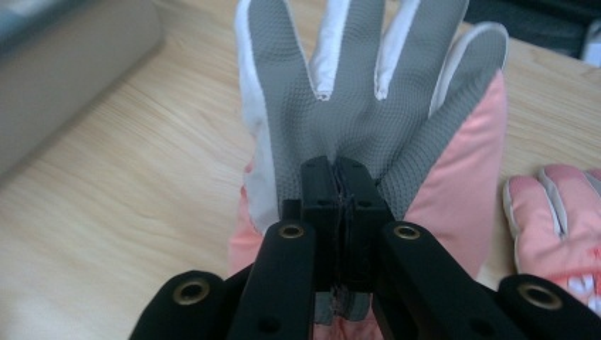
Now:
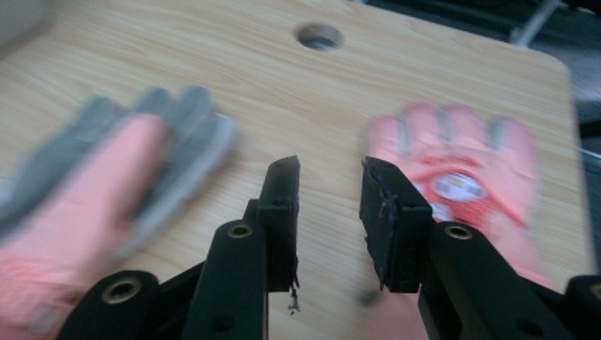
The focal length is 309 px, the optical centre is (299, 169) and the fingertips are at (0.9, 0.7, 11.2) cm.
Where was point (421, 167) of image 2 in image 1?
[587, 259]
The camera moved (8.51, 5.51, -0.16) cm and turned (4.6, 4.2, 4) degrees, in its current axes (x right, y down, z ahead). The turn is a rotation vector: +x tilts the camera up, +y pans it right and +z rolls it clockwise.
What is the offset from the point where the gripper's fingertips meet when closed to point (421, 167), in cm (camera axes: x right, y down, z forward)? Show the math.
Match in image 1: (587, 259)
Lens distortion: small
Without the rotation = (587, 259) rotated by (-4.6, -4.2, -4) degrees = (559, 261)
Parallax in x = 559 - 421 = 138 px
Pixels from centre = 559 - 299 = 260 px
Depth = (focal length * move right - pixels from centre * move ahead) / parallax = (309 * 8.51 - 260 * (-0.16)) / 138 = (2629.59 - (-41.6)) / 138 = 2671.19 / 138 = 19.4 cm
Right of the camera = (x - centre x) * depth / focal length = (421 - 299) * 19.4 / 309 = 7.7 cm
Down from the camera = (y - centre y) * depth / focal length = (167 - 169) * 19.4 / 309 = -0.1 cm
From the fingertips = (right, down, depth) - fingertips = (7.7, -0.1, 19.4) - (0.9, 0.7, 11.2) = (6.8, -0.8, 8.2) cm
Between the fingers? no
